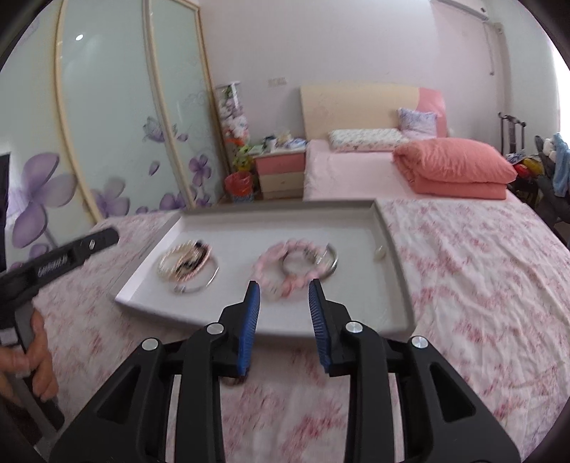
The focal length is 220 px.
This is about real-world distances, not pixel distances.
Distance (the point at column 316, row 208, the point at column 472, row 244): 245 mm
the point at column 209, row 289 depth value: 242 mm
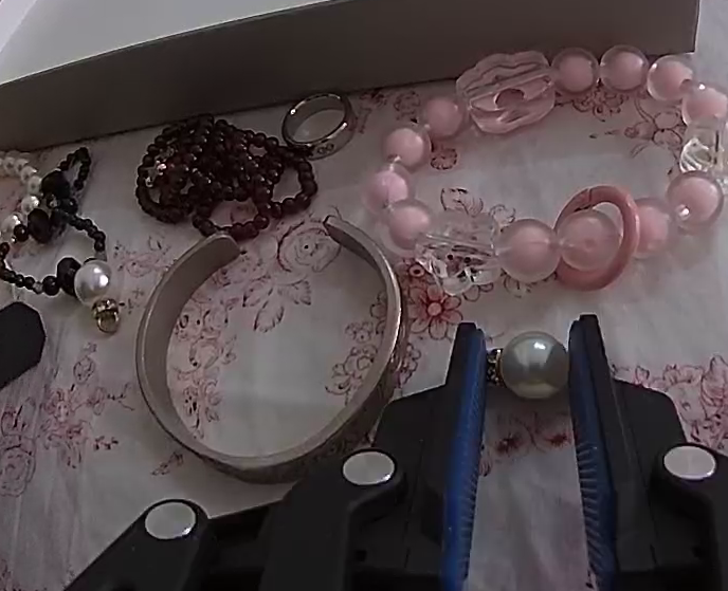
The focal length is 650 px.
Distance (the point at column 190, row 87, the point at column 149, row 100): 18 mm
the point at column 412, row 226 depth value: 147 mm
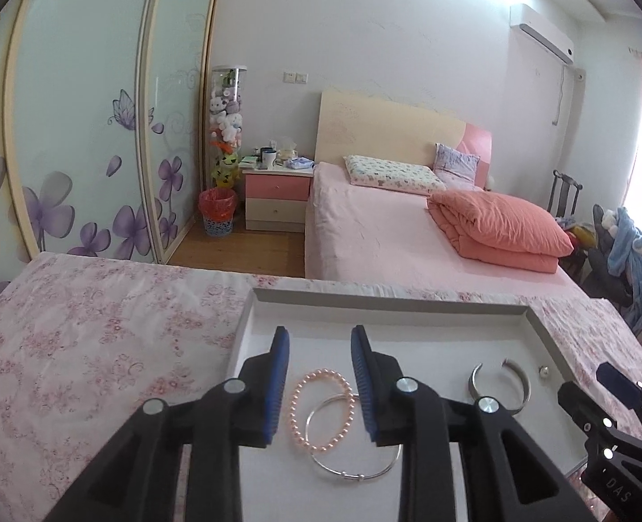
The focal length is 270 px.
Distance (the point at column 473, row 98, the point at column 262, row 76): 1721 mm
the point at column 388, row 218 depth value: 1285 mm
